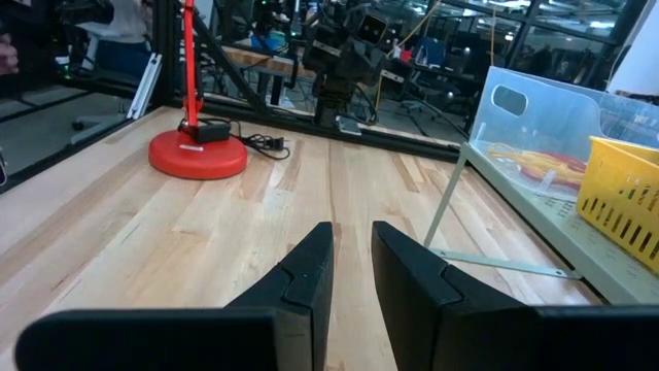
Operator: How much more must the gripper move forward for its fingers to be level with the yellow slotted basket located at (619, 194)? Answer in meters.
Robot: around 0.120 m
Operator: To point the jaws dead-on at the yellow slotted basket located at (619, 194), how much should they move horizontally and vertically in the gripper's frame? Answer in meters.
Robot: right 0.193 m, down 0.033 m
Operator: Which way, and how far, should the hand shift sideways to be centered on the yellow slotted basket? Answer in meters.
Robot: right 0.193 m
